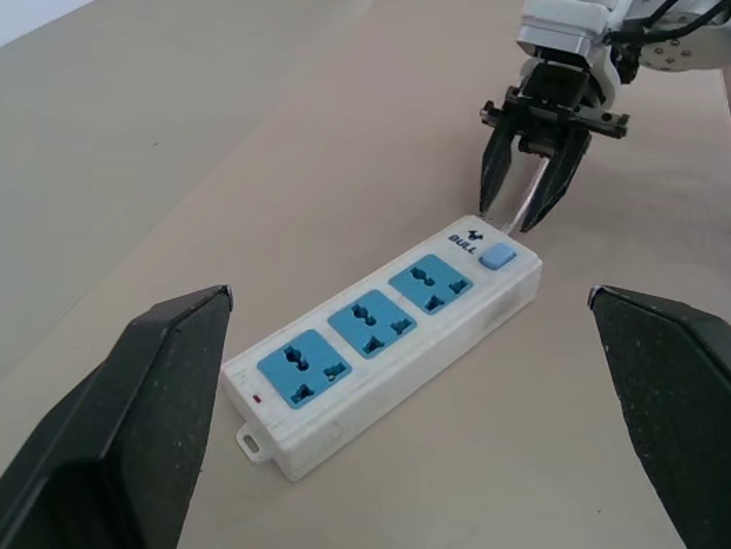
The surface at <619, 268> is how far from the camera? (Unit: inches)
13.8
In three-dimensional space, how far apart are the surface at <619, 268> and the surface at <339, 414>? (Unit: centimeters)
21.2
